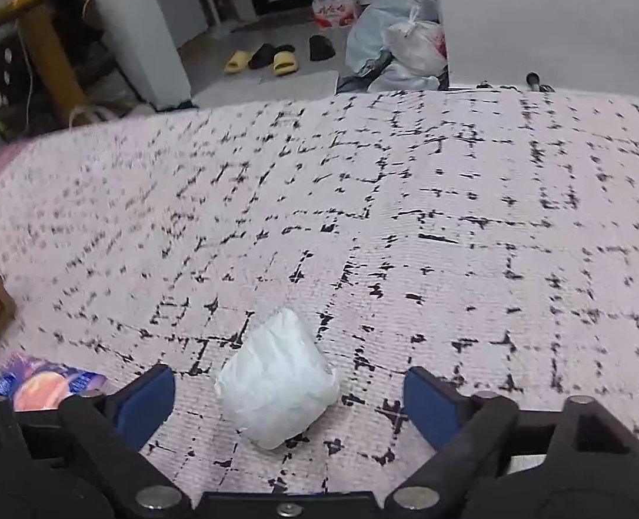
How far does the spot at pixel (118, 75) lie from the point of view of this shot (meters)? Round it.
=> About 1.48 m.
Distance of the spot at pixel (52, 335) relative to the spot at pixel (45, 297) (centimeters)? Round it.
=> Best guess: 5 cm.
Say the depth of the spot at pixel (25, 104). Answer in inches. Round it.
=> The depth is 45 in.
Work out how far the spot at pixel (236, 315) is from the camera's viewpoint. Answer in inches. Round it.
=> Depth: 9 in.
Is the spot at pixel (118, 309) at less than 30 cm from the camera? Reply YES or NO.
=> YES
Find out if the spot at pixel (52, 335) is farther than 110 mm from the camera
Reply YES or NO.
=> YES
